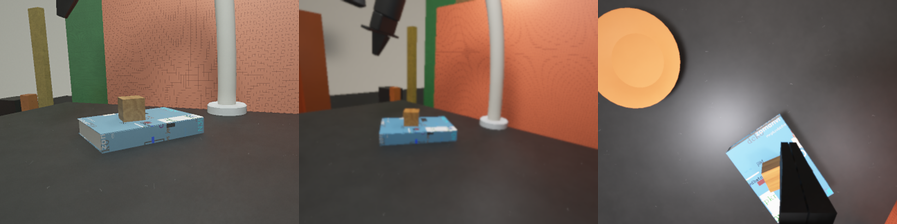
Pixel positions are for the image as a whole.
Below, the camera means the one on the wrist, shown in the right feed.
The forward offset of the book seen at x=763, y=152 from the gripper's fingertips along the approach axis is 13 centimeters.
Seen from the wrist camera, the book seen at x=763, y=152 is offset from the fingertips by 2 centimeters to the left.
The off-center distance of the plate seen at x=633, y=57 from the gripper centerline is 28 centimeters to the left.
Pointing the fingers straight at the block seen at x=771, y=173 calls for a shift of 1 centimeter to the left and 14 centimeters down.
